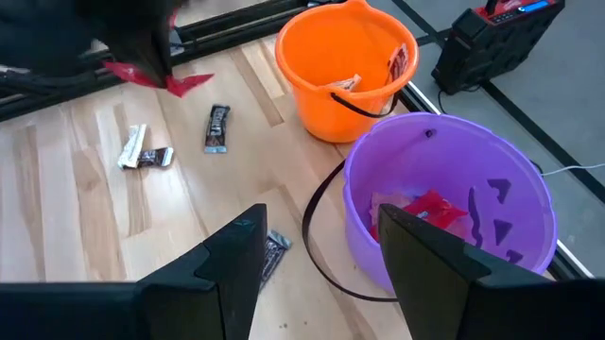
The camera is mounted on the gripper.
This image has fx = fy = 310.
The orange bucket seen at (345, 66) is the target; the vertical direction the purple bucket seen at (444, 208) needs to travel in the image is up.
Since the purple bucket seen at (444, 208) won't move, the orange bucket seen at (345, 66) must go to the right in the image to meet it.
